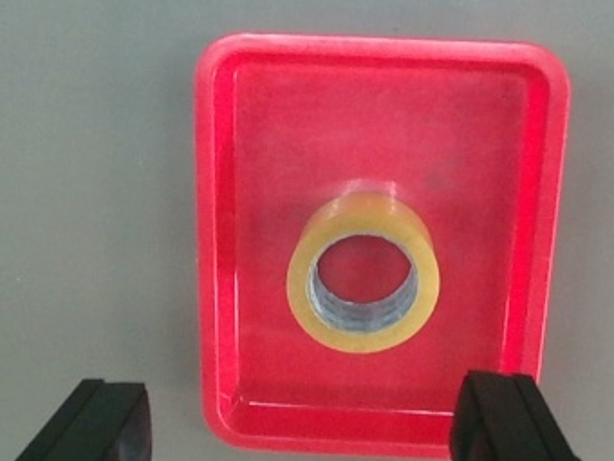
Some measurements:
Operator: Which is the shorter object by length in real life, the tape or the red tray @ (445,125)?
Robot: tape
Operator: Measured from the tape, is the red tray @ (445,125) up or down in the camera frame?
Robot: up
